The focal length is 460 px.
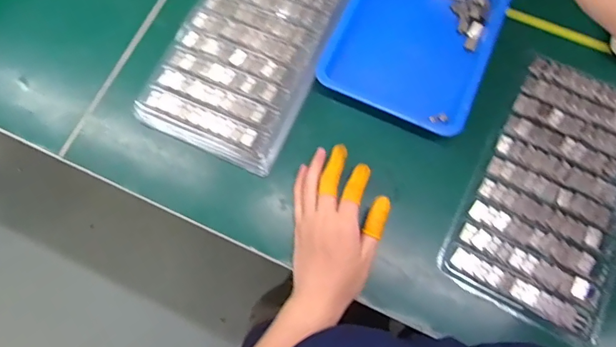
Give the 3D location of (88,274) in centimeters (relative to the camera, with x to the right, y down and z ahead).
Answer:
(-58.8, 26.7, 120.8)

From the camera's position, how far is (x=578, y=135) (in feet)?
1.72

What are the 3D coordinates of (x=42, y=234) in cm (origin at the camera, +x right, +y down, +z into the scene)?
(-71.9, 16.5, 121.2)

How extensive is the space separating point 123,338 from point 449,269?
3.300ft

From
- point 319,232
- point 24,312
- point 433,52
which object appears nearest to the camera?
point 319,232

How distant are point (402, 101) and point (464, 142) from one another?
0.269ft

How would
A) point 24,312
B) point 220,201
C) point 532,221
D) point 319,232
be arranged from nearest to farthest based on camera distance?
point 319,232 → point 532,221 → point 220,201 → point 24,312

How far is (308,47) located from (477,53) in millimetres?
203

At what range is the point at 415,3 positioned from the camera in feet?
1.89

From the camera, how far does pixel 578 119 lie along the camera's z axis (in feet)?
1.74

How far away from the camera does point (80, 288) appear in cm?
120.0

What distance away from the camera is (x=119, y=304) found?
1.21 m

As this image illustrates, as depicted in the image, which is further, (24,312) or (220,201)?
(24,312)

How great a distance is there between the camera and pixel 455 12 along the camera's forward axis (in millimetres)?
568

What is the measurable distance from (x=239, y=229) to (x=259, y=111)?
0.46 m

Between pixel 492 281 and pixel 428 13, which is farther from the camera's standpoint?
pixel 428 13

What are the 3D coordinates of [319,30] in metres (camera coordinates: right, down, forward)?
(0.013, -0.168, 0.529)

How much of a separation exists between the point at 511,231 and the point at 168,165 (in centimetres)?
61.0

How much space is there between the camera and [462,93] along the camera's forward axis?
0.53 meters

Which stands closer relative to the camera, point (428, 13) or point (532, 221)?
point (532, 221)

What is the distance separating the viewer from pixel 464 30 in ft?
1.83

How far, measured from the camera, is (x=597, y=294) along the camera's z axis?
47.9cm

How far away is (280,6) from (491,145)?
0.29m
